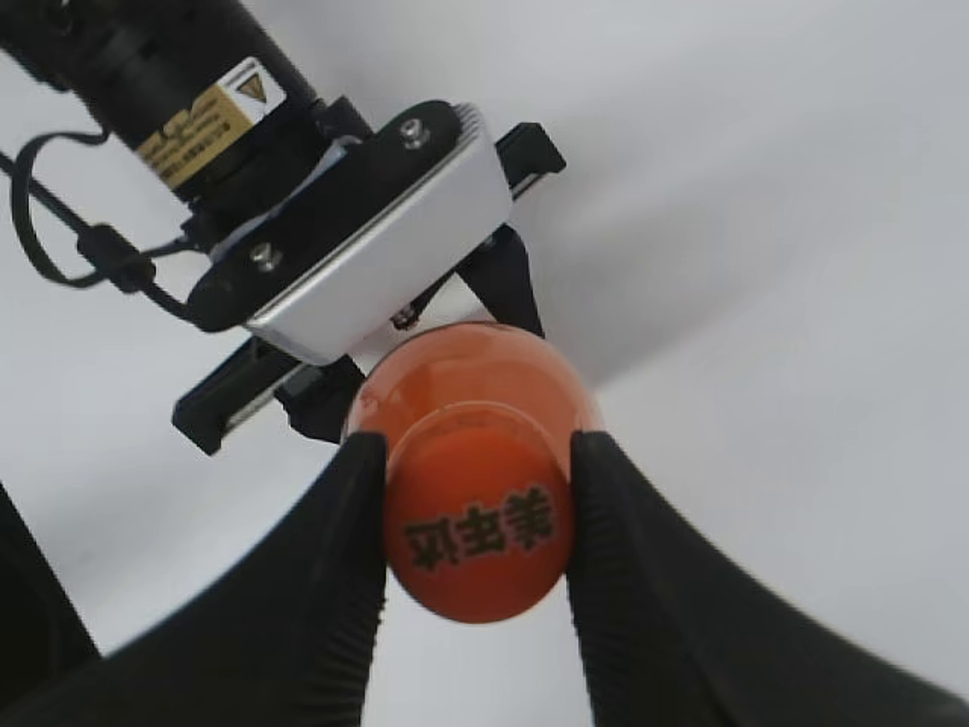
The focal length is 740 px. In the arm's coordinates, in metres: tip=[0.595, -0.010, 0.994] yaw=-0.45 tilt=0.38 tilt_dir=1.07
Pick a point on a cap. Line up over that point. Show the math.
Cap: at (477, 530)
Going straight down, the gripper lands at: (480, 491)
Gap right in the picture ≈ 0.000 m
Gap up in the picture ≈ -0.001 m
Picture right, in the arm's axes = (cos(yaw), sin(yaw)) = (cos(-0.45), sin(-0.45)) = (0.900, -0.435)
Picture up, in the arm's axes = (-sin(yaw), cos(yaw)) = (0.435, 0.900)
Move = gap right · picture right + gap up · picture up = 0.000 · (0.900, -0.435) + (-0.001) · (0.435, 0.900) = (0.000, -0.001) m
New position = tip + move = (0.595, -0.010) + (0.000, -0.001) = (0.595, -0.011) m
Length of the move = √(0.000² + (-0.001)²) = 0.001 m
Lined up already (within 0.02 m)? 0.001 < 0.02, so yes
